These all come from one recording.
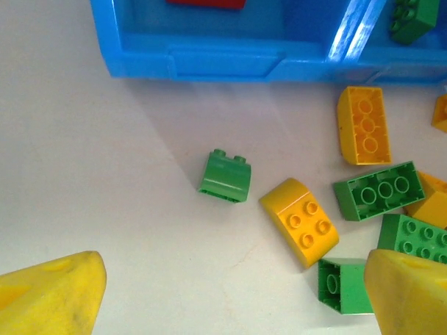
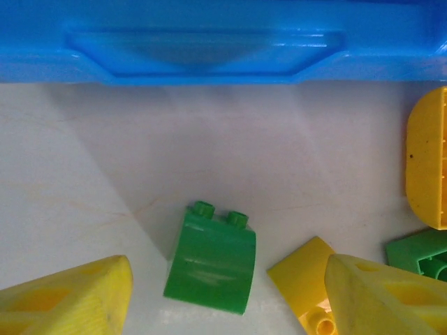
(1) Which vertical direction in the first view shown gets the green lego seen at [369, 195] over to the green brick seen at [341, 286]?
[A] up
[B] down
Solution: [B] down
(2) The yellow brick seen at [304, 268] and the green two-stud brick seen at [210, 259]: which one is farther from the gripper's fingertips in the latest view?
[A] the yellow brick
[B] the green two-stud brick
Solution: [A] the yellow brick
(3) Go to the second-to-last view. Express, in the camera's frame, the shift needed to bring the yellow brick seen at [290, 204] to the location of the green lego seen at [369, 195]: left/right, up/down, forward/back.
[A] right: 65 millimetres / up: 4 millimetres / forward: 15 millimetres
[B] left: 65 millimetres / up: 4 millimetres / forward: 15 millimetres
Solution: [A] right: 65 millimetres / up: 4 millimetres / forward: 15 millimetres
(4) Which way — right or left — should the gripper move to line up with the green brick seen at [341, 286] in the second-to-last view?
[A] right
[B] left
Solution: [A] right
